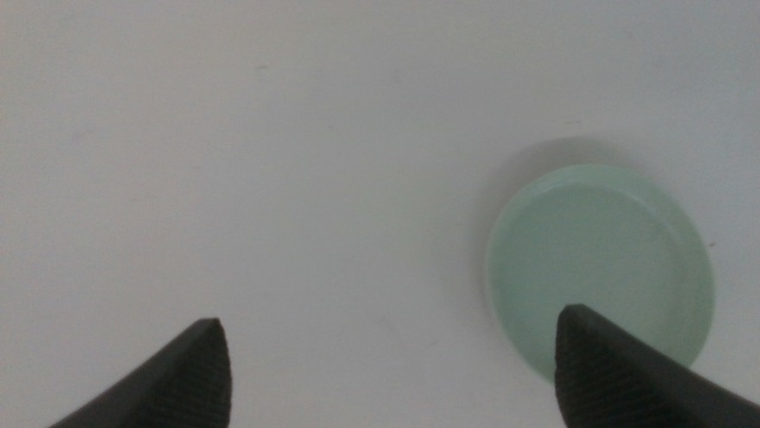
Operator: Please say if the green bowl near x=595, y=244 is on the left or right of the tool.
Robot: Right
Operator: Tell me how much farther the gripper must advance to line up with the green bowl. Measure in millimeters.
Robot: 314 millimeters
